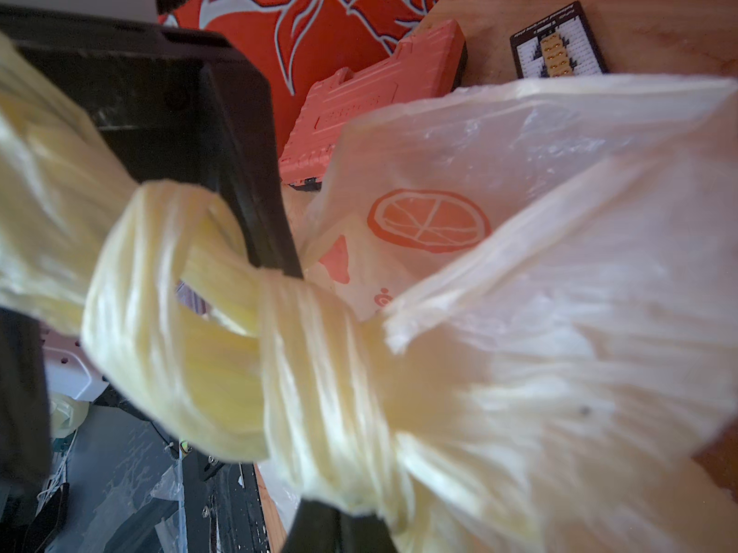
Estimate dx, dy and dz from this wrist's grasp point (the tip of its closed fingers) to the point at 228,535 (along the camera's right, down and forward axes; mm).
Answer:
(-144, 211, 229)

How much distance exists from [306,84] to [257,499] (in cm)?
60.6

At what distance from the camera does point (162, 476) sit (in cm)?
41.7

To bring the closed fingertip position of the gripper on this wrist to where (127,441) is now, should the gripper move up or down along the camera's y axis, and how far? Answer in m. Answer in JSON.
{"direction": "down", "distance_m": 0.216}

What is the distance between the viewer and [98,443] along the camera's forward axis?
1.795ft

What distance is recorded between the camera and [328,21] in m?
0.53

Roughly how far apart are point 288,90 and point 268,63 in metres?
0.05

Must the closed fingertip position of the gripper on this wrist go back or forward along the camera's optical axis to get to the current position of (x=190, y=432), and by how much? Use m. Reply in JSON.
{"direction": "back", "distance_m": 0.030}

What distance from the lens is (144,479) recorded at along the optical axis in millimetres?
436

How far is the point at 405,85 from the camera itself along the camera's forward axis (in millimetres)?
395

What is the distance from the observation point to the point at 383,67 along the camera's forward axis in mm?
439

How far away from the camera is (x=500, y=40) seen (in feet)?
1.38

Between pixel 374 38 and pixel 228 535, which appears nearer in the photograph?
pixel 228 535

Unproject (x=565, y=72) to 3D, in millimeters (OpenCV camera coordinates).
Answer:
(191, -187, 320)

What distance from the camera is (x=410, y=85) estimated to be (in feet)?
1.28

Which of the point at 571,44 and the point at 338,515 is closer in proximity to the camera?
the point at 338,515

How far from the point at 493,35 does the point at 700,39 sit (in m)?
0.22

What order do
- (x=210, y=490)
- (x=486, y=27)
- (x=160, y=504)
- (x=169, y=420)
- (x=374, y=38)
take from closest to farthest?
(x=169, y=420) < (x=210, y=490) < (x=160, y=504) < (x=486, y=27) < (x=374, y=38)

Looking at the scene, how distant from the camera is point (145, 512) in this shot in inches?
15.96

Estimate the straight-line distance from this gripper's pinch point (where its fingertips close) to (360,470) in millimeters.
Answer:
30

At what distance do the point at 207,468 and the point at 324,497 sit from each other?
1.344 feet

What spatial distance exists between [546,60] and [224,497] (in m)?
0.57

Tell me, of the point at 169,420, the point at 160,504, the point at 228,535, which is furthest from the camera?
the point at 160,504

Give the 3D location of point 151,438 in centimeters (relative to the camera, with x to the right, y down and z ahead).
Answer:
(-34.7, 24.2, 46.6)

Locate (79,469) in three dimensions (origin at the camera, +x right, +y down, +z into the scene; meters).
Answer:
(-0.553, 0.344, 0.545)

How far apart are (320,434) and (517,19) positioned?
53.7 cm

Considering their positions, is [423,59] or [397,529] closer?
[397,529]
